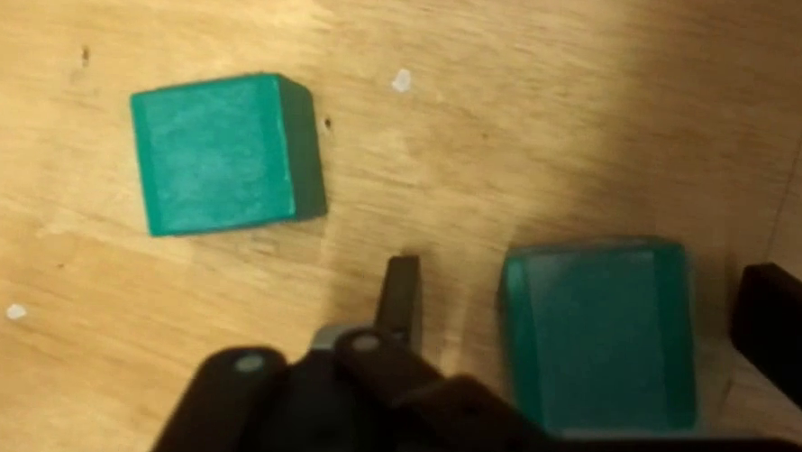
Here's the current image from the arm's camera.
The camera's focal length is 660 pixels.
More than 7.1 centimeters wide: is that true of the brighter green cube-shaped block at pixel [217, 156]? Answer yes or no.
No.
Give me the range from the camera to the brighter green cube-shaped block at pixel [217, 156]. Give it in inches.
5.7 inches.
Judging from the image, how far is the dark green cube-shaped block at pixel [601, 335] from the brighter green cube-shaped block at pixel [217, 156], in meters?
0.090 meters.
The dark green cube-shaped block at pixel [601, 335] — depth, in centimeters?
13.5 centimeters.
